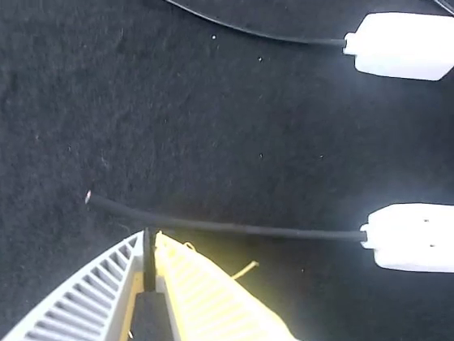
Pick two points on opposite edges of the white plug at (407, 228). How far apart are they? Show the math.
Real size ≈ 3.2 cm
Edges: (407, 204), (407, 270)
Apparent size = 270 - 204 = 66 px
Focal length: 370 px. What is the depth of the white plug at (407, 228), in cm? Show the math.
Distance = focal length * real size / apparent size = 370 * 3.2 / 66 = 17.9 cm
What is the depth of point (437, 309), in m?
0.176
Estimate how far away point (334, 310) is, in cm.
17.5
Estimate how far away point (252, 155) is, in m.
0.195
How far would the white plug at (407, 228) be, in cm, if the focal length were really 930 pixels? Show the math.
Distance = focal length * real size / apparent size = 930 * 3.2 / 66 = 45.1 cm
